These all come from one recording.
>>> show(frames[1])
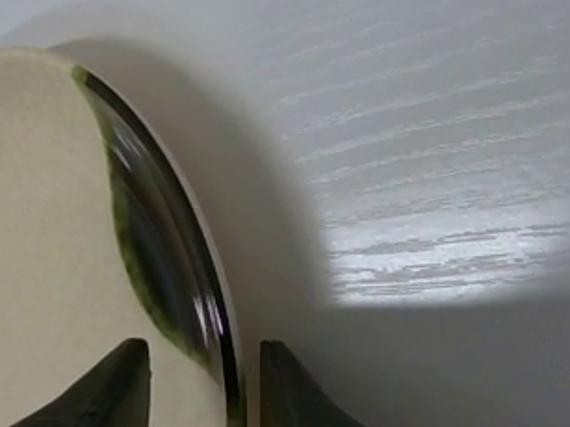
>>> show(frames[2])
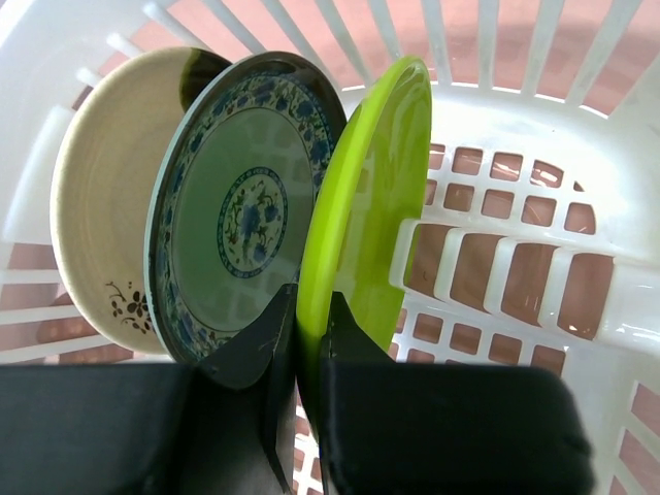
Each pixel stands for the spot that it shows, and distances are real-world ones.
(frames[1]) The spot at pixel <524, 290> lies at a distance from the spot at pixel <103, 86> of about 9.4 centimetres.
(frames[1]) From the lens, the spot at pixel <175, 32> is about 16.0 centimetres away.
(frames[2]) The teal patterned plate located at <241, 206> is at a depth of 18.1 centimetres.
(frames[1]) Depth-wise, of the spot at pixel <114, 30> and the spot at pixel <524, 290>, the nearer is the spot at pixel <524, 290>.
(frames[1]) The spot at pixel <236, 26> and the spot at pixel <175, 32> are 1.7 centimetres apart.
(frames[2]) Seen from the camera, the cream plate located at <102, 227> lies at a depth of 16.4 centimetres.
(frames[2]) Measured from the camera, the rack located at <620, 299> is 17.1 centimetres away.
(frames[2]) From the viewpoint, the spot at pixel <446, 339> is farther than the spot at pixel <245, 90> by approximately 8.1 centimetres.
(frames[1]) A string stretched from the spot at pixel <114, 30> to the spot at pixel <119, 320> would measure 6.8 centimetres.
